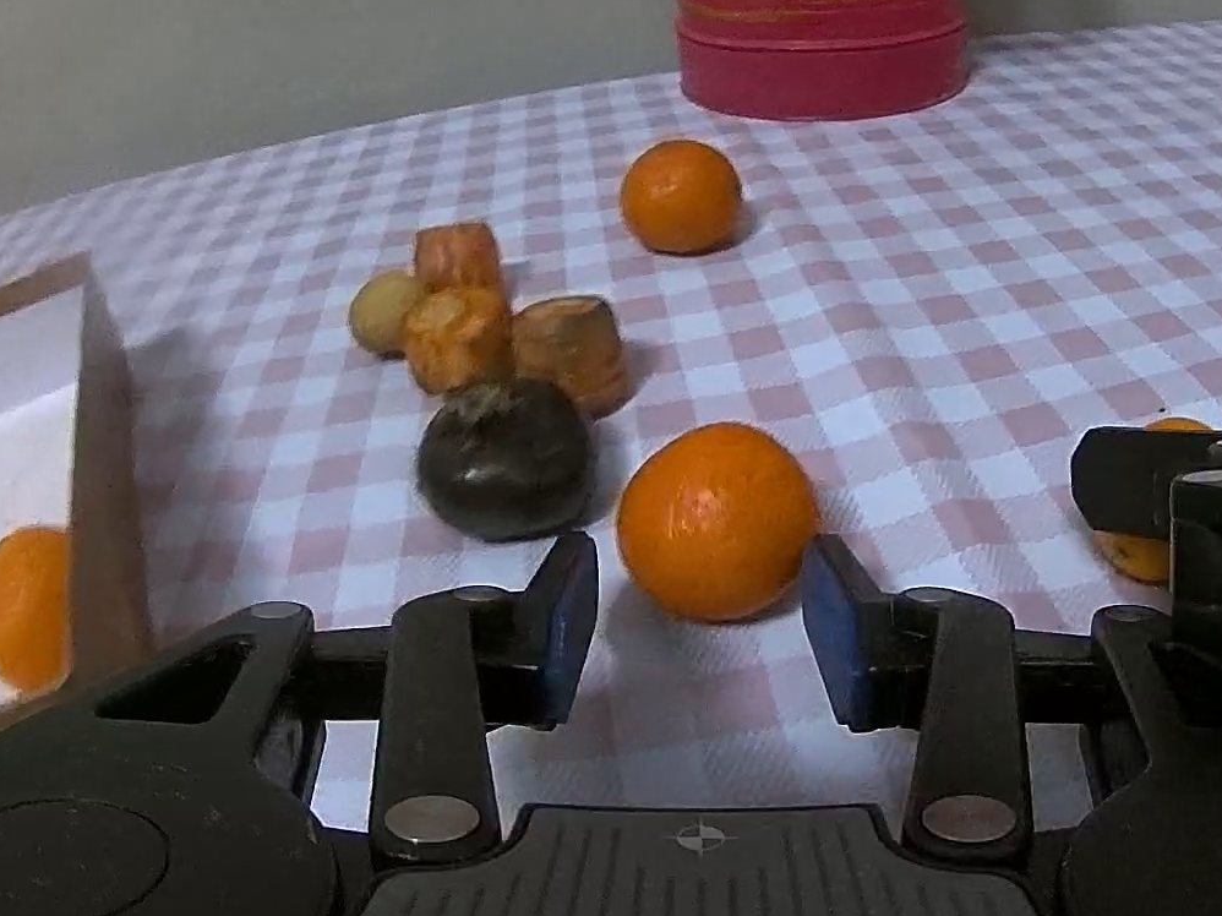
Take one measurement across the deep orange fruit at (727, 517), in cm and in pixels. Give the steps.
Real size: about 3.6 cm
Endpoints: (648, 597), (790, 455)
Size in the image = sqrt((790 - 648)^2 + (597 - 455)^2) = 201 px
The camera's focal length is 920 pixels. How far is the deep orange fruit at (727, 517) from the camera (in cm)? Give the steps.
Depth = focal length * real size / size in the image = 920 * 3.6 / 201 = 16.5 cm
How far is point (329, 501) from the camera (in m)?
0.218
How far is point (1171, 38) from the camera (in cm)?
51.7
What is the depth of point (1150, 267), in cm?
27.6
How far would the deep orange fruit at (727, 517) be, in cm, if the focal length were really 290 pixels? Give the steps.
Depth = focal length * real size / size in the image = 290 * 3.6 / 201 = 5.2 cm
